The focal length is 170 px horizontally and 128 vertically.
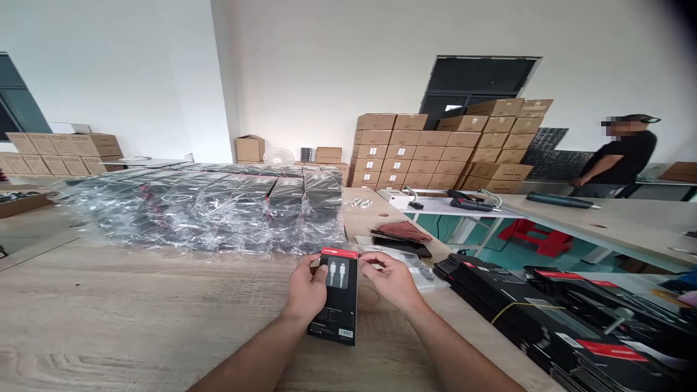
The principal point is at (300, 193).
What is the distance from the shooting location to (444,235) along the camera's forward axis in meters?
2.219

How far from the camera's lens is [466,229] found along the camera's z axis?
1.363 m

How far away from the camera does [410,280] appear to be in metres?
0.304

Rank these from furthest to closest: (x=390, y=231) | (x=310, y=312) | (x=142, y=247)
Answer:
(x=390, y=231), (x=142, y=247), (x=310, y=312)

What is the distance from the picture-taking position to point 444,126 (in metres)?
2.241

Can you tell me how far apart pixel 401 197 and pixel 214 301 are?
40.24 inches

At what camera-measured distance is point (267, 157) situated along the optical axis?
65.52 inches

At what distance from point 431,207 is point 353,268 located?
0.977 m

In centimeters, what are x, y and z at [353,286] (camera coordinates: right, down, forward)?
(10.0, 23.6, 33.1)

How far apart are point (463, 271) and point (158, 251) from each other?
0.798 meters

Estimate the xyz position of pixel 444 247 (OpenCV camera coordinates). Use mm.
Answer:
(480, 241, 580)

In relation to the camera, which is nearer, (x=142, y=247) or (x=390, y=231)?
(x=142, y=247)

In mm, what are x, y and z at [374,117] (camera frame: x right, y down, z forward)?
(872, -1179, 2037)

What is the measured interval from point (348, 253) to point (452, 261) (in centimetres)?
27.1

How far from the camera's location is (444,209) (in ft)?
3.448

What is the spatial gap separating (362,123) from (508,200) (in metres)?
1.668

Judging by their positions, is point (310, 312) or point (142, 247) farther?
point (142, 247)

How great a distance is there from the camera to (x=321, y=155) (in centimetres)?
243.7

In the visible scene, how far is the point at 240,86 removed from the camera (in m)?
2.041

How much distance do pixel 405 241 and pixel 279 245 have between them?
1.399ft

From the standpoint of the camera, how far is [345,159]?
2619mm

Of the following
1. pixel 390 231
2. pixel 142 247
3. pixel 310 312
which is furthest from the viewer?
pixel 390 231
